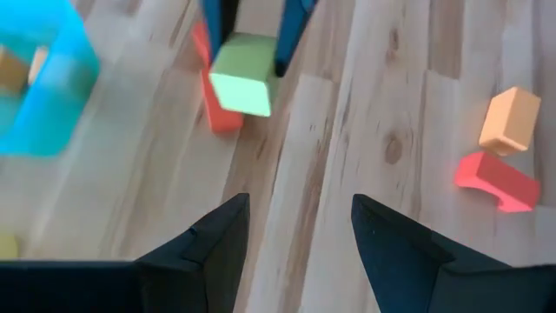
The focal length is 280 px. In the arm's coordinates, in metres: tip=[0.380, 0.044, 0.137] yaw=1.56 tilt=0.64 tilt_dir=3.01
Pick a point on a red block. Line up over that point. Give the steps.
Red block: at (485, 174)
Spot straight below the gripper: (277, 226)
Error right in the picture ≈ 0.186 m
Error up in the picture ≈ 0.045 m
Picture right, in the arm's axes = (cos(yaw), sin(yaw)) = (cos(1.56), sin(1.56)) = (0.011, 1.000)
Picture up, in the arm's axes = (-sin(yaw), cos(yaw)) = (-1.000, 0.011)
Move = error right × picture right + error up × picture up = 0.186 × (0.011, 1.000) + 0.045 × (-1.000, 0.011) = (-0.043, 0.186) m
New position = tip + move = (0.380, 0.044) + (-0.043, 0.186) = (0.337, 0.230) m
Distance to move = √((-0.043)² + 0.186²) = 0.191 m
Lined up already (within 0.02 m)? 0.191 ≥ 0.02, so no
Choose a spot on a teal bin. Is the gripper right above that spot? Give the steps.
Teal bin: at (41, 23)
Spot straight below the gripper: (277, 226)
Error right in the picture ≈ -0.215 m
Error up in the picture ≈ 0.175 m
Picture right, in the arm's axes = (cos(yaw), sin(yaw)) = (cos(1.56), sin(1.56)) = (0.011, 1.000)
Picture up, in the arm's axes = (-sin(yaw), cos(yaw)) = (-1.000, 0.011)
Move = error right × picture right + error up × picture up = -0.215 × (0.011, 1.000) + 0.175 × (-1.000, 0.011) = (-0.177, -0.213) m
New position = tip + move = (0.380, 0.044) + (-0.177, -0.213) = (0.203, -0.169) m
Distance to move = √((-0.177)² + (-0.213)²) = 0.277 m
Lined up (within 0.02 m)? 0.277 ≥ 0.02, so no
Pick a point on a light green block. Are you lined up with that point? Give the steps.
Light green block: at (244, 79)
Spot straight below the gripper: (277, 226)
Error right in the picture ≈ -0.027 m
Error up in the picture ≈ 0.063 m
Picture right, in the arm's axes = (cos(yaw), sin(yaw)) = (cos(1.56), sin(1.56)) = (0.011, 1.000)
Picture up, in the arm's axes = (-sin(yaw), cos(yaw)) = (-1.000, 0.011)
Move = error right × picture right + error up × picture up = -0.027 × (0.011, 1.000) + 0.063 × (-1.000, 0.011) = (-0.063, -0.026) m
New position = tip + move = (0.380, 0.044) + (-0.063, -0.026) = (0.317, 0.018) m
Distance to move = √((-0.063)² + (-0.026)²) = 0.068 m
Lined up (within 0.02 m)? 0.068 ≥ 0.02, so no
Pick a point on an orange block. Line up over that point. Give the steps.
Orange block: at (508, 127)
Spot straight below the gripper: (277, 226)
Error right in the picture ≈ 0.219 m
Error up in the picture ≈ 0.091 m
Picture right, in the arm's axes = (cos(yaw), sin(yaw)) = (cos(1.56), sin(1.56)) = (0.011, 1.000)
Picture up, in the arm's axes = (-sin(yaw), cos(yaw)) = (-1.000, 0.011)
Move = error right × picture right + error up × picture up = 0.219 × (0.011, 1.000) + 0.091 × (-1.000, 0.011) = (-0.089, 0.220) m
New position = tip + move = (0.380, 0.044) + (-0.089, 0.220) = (0.291, 0.264) m
Distance to move = √((-0.089)² + 0.220²) = 0.237 m
Lined up already (within 0.02 m)? 0.237 ≥ 0.02, so no
